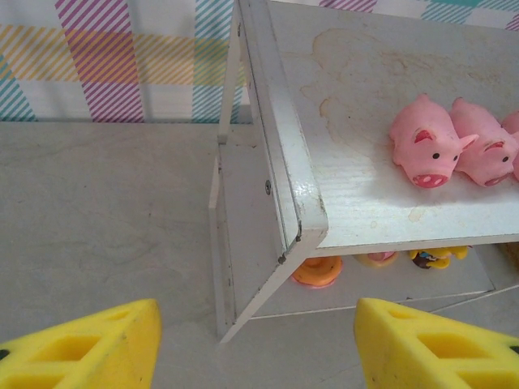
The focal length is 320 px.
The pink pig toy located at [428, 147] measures 4 cm across.
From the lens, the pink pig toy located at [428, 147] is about 15 cm away.
